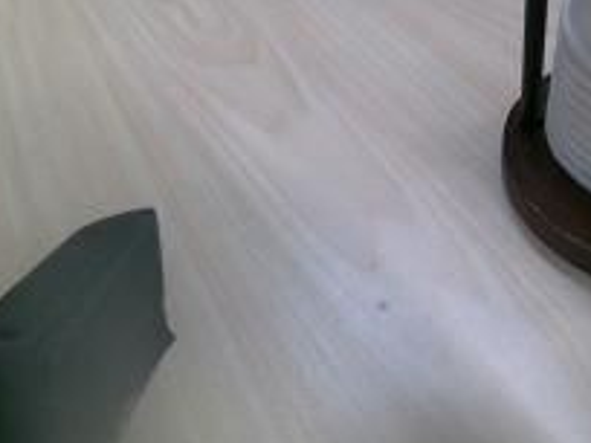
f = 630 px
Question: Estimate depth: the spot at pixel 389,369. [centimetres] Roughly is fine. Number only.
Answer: 18

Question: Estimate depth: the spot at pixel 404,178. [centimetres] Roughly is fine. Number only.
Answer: 22

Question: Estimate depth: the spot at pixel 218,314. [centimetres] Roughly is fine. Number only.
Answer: 20

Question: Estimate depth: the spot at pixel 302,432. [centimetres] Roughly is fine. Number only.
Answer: 17

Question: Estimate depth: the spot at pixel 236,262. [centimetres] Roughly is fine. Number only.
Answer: 21

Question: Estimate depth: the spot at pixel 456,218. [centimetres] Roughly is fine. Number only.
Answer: 21

